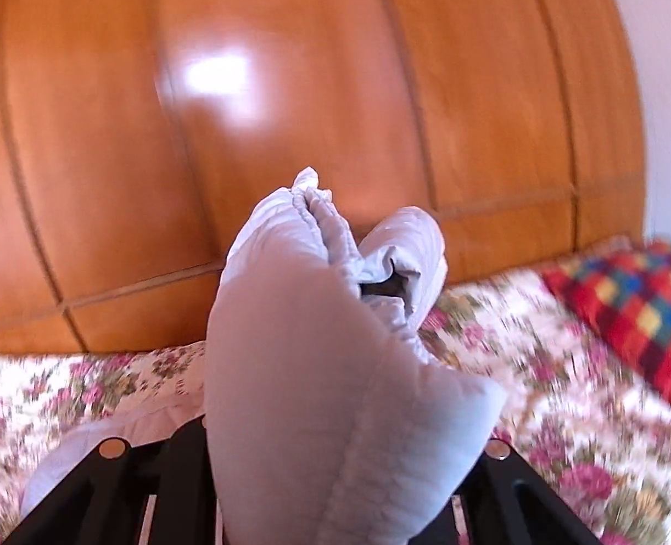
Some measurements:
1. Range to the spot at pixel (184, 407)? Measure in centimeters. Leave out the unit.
41.9
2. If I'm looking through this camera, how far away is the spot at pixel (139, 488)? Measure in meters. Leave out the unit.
0.058
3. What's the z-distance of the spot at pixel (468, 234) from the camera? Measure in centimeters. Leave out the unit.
58.8
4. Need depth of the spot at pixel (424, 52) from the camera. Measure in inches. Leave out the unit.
18.0
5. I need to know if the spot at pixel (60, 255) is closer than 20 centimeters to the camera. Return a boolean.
False
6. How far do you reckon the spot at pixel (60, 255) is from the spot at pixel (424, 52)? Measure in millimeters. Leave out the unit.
741
